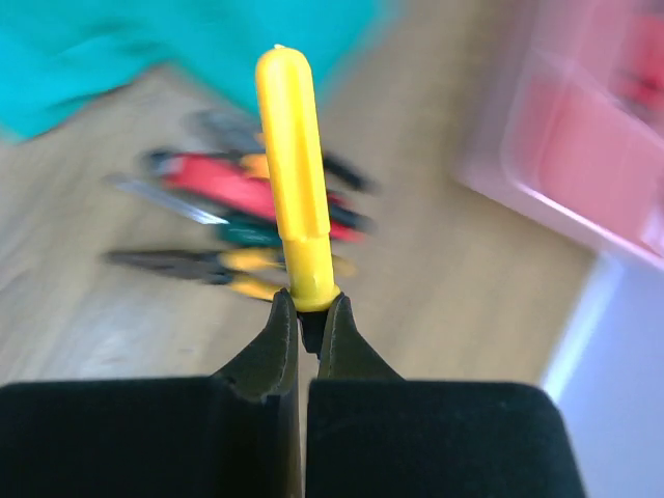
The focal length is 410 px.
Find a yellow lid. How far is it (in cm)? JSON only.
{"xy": [286, 103], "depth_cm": 11.3}
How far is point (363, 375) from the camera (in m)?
0.08
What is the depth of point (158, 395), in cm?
3.3
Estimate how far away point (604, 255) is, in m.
0.49
